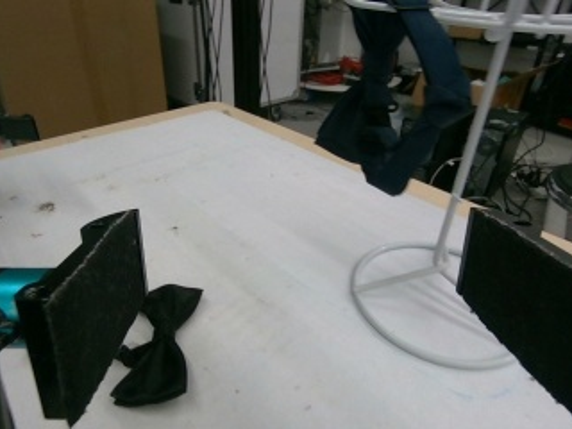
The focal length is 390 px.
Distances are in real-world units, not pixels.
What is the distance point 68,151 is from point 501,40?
1.786 ft

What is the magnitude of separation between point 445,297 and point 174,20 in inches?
93.35

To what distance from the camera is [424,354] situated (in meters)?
0.271

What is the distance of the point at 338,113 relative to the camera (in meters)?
0.239

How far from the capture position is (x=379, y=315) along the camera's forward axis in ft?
0.995

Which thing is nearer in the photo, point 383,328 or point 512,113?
point 383,328

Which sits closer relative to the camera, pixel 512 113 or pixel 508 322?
pixel 508 322

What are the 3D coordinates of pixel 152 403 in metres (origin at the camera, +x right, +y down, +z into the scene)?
(-0.078, 0.110, 0.221)

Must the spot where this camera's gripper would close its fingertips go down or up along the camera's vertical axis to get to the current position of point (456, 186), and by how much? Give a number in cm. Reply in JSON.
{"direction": "up", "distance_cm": 2.6}

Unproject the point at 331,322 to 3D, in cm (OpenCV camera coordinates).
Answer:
(3.4, 8.1, 29.5)

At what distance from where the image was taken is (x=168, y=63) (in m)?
2.406

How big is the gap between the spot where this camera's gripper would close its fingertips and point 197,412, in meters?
0.172

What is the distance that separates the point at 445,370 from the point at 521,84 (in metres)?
2.614

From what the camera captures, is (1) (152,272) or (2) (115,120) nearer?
(1) (152,272)

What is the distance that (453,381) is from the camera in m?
0.258

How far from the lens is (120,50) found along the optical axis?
6.067ft

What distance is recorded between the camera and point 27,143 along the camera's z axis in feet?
1.863

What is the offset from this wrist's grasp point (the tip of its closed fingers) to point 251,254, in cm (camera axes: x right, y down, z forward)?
(-3.4, 3.1, 24.7)

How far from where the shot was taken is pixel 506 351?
0.917ft

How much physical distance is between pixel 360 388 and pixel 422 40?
0.204 meters

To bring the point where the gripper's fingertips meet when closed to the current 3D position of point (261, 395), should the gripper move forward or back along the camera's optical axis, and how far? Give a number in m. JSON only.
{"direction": "forward", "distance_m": 0.129}

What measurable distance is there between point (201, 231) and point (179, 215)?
0.041m

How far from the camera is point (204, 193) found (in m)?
0.452

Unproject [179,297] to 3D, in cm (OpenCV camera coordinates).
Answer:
(-8.1, 6.3, 29.1)

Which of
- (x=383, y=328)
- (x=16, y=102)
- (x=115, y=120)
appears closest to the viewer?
(x=383, y=328)

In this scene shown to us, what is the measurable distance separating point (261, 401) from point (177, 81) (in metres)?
2.474

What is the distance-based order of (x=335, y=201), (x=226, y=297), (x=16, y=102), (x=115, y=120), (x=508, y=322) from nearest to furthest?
1. (x=508, y=322)
2. (x=226, y=297)
3. (x=335, y=201)
4. (x=16, y=102)
5. (x=115, y=120)
